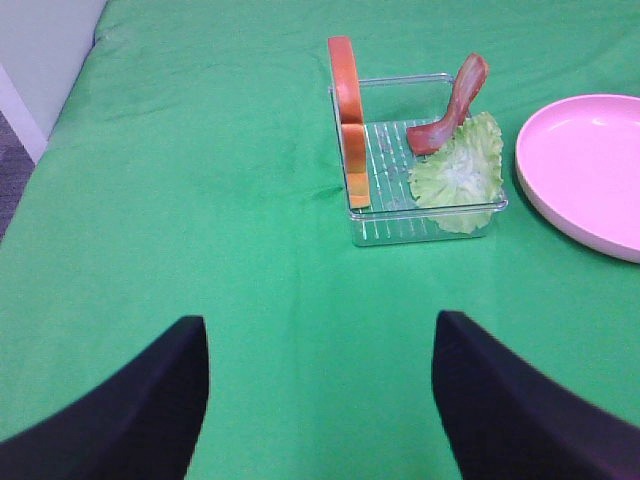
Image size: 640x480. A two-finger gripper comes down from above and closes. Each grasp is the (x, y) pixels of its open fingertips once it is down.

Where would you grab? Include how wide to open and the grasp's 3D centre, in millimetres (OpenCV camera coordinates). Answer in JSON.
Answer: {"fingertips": [[313, 124], [382, 94]], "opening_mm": 69, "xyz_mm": [25, -90, 407]}

